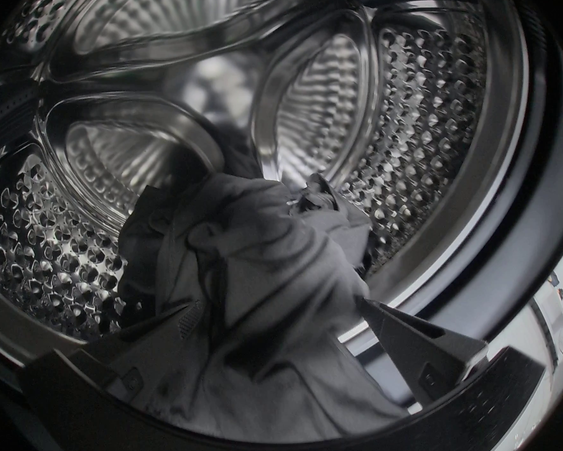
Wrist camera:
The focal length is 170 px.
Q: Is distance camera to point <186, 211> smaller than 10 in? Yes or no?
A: Yes.
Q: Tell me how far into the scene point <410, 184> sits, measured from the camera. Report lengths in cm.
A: About 18.3 cm.
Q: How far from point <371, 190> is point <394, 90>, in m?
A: About 0.164 m.
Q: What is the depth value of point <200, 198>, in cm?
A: About 12.2 cm.
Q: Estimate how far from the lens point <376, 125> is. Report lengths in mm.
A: About 218 mm.
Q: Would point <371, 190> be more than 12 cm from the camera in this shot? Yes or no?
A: Yes.
